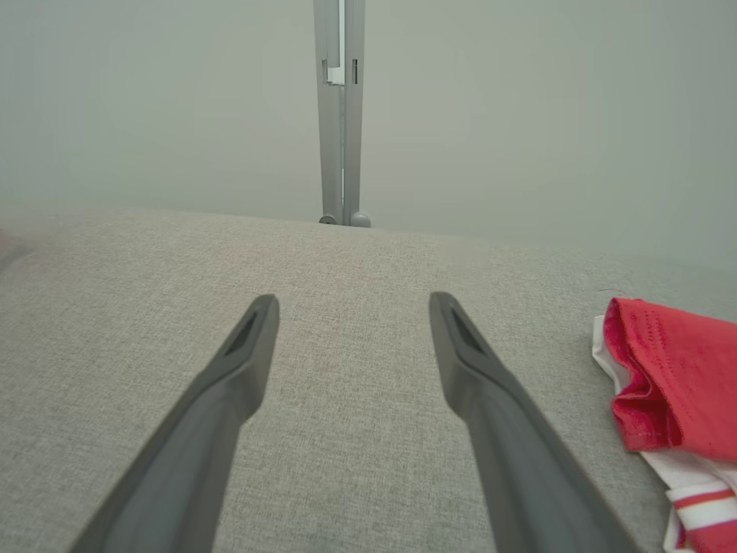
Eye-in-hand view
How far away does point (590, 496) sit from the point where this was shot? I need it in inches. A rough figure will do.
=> Roughly 2 inches.
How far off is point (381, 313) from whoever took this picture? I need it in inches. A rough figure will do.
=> Roughly 11 inches.
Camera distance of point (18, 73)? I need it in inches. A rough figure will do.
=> Roughly 26 inches.
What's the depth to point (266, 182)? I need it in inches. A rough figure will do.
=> Roughly 28 inches.
